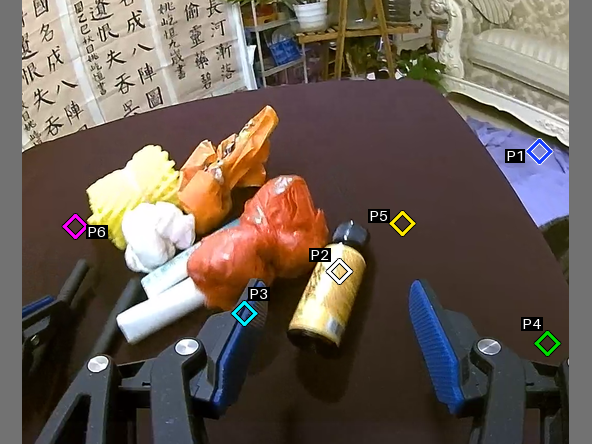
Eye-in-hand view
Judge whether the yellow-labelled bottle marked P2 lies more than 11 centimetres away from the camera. yes
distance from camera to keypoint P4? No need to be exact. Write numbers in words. eleven centimetres
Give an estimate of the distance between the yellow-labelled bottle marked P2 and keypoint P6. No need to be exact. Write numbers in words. twenty-four centimetres
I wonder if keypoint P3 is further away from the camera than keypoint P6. no
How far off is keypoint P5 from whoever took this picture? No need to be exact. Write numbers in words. nineteen centimetres
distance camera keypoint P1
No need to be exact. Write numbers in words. one hundred twelve centimetres
